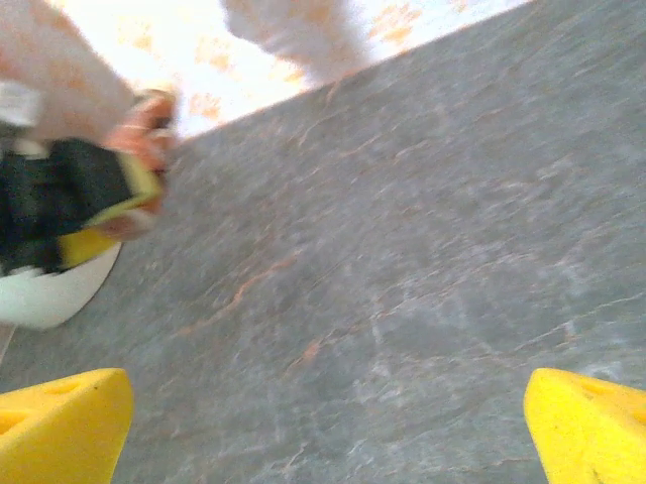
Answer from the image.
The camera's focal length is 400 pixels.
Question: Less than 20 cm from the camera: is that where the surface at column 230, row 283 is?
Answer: no

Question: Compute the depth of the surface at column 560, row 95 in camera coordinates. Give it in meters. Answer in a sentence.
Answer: In this image, the depth of the surface at column 560, row 95 is roughly 0.339 m.

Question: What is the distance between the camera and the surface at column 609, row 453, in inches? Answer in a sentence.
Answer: The surface at column 609, row 453 has a depth from the camera of 2.7 in.

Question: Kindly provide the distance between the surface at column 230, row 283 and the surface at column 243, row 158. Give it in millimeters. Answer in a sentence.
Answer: The surface at column 230, row 283 and the surface at column 243, row 158 are 182 mm apart.

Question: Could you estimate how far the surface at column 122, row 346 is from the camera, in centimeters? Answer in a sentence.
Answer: The distance between the lens and the surface at column 122, row 346 is 46.4 cm.

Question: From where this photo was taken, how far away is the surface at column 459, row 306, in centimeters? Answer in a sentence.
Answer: Seen from the camera, the surface at column 459, row 306 lies at a depth of 29.8 cm.

